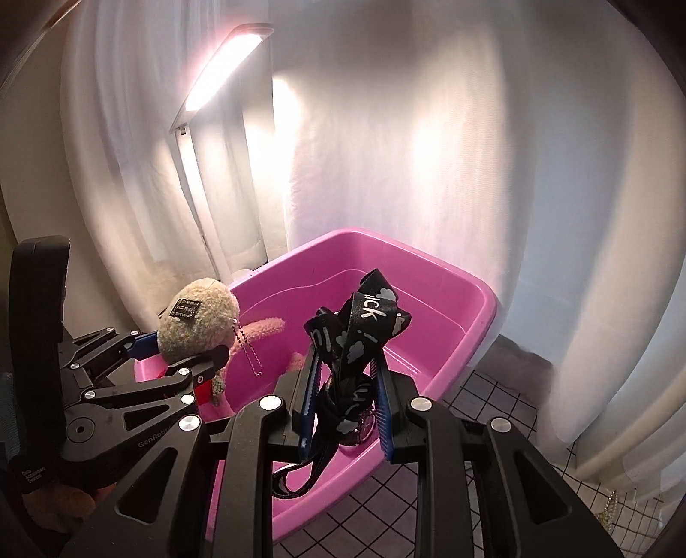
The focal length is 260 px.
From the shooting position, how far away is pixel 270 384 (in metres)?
0.39

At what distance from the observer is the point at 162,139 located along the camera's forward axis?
1.138 ft

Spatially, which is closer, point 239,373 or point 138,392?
point 138,392

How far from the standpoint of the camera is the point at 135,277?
0.46 meters

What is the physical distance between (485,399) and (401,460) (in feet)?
1.20

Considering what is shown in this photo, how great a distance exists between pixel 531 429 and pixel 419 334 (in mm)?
247

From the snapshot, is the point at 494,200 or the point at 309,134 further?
the point at 309,134

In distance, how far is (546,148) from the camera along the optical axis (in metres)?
0.19

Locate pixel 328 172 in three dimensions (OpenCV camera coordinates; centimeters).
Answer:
(-2.3, -16.8, 34.4)

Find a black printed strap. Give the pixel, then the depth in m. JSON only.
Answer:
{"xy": [356, 338], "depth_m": 0.099}

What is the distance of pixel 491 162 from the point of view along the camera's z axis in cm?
18.3

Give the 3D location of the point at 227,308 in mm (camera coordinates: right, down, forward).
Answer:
(-82, 12, 170)

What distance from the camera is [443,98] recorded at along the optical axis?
0.20m

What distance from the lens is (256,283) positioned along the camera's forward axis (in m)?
0.32

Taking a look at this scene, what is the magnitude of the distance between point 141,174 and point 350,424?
1.903 feet

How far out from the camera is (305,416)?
0.07 meters

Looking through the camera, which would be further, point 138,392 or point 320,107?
point 320,107

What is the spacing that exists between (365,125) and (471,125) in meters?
0.17
